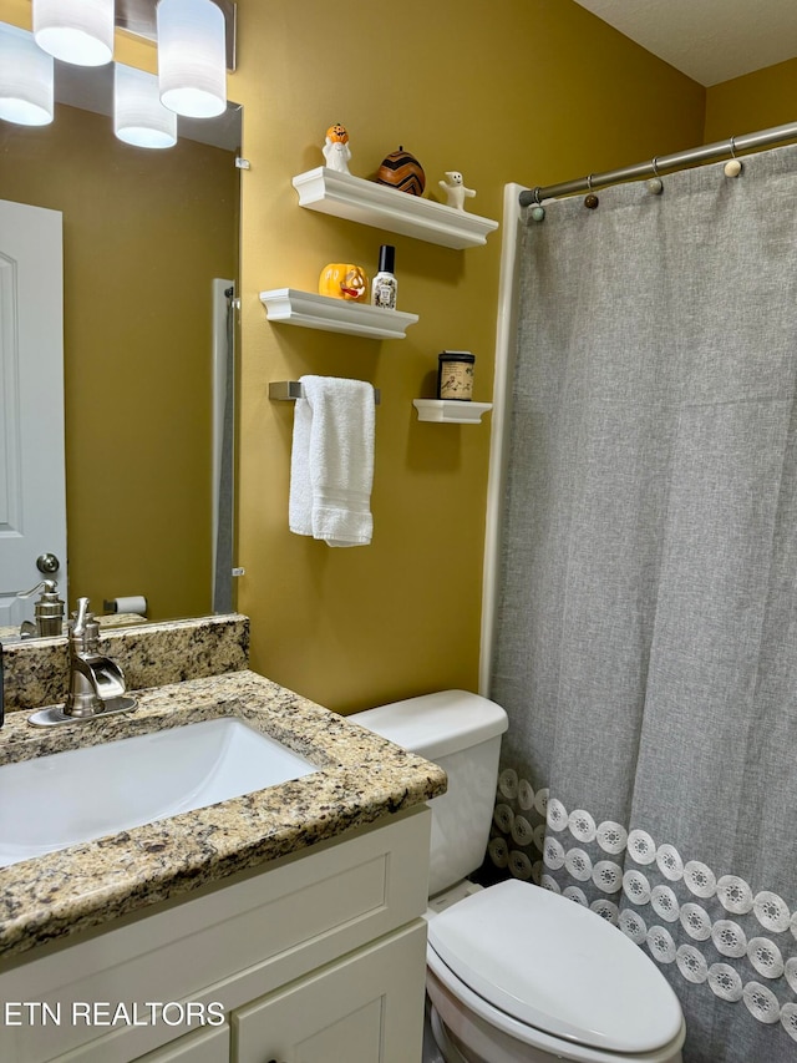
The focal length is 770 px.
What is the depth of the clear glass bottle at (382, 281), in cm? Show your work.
Endpoints: (386, 244), (384, 308)
True span ≈ 12.4 cm
Span in the image = √((386 − 384)² + (308 − 244)²) = 64 px
Depth = focal length × true span / span in the image = 770 × 12.4 / 64 = 149.2 cm
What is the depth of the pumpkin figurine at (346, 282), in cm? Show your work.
Endpoints: (318, 283), (368, 283)
True span ≈ 9.3 cm
Span in the image = 368 − 318 = 50 px
Depth = focal length × true span / span in the image = 770 × 9.3 / 50 = 143.2 cm
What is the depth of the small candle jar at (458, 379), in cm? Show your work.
Endpoints: (455, 351), (455, 401)
True span ≈ 10.7 cm
Span in the image = 401 − 351 = 50 px
Depth = focal length × true span / span in the image = 770 × 10.7 / 50 = 164.8 cm
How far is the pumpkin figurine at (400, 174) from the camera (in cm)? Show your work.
Endpoints: (376, 171), (425, 189)
True span ≈ 10.1 cm
Span in the image = √((425 − 376)² + (189 − 171)²) = 52 px
Depth = focal length × true span / span in the image = 770 × 10.1 / 52 = 149.6 cm
